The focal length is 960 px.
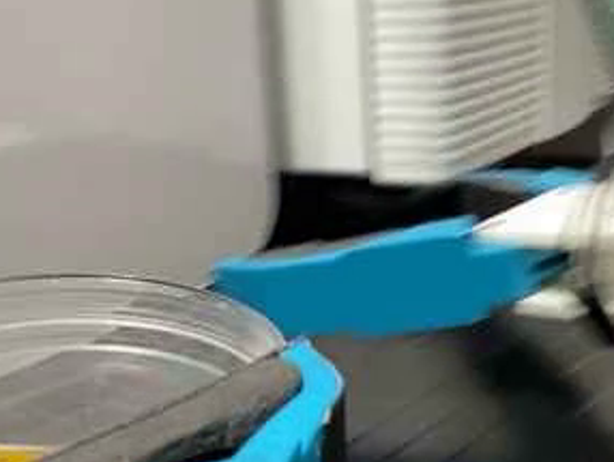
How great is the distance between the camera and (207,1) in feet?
1.376

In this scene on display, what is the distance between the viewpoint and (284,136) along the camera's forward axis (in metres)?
0.475

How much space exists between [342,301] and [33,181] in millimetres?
129

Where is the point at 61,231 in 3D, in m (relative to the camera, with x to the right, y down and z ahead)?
(-0.095, 0.000, 0.378)

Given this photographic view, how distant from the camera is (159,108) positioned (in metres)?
0.406

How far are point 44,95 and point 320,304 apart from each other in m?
0.132

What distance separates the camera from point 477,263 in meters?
0.310

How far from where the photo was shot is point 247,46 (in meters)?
0.444

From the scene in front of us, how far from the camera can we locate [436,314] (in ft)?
1.043

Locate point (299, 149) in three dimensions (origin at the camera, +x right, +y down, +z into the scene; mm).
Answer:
(-4, -40, 474)

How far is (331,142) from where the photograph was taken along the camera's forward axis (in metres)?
0.465

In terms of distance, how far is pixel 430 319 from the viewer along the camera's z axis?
319mm

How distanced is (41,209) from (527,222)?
0.596 ft

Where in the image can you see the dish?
(78, 359)
